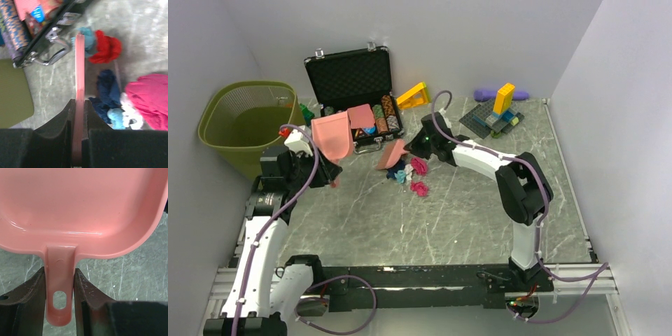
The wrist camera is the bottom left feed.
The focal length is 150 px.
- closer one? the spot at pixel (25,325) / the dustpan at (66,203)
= spot at pixel (25,325)
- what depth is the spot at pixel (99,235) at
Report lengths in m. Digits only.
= 0.136
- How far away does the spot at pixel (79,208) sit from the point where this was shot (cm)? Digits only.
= 12.8
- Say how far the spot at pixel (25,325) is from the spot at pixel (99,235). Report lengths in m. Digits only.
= 0.095
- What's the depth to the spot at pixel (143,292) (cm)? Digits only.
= 52.8
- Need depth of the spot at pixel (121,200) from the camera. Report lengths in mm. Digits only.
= 126
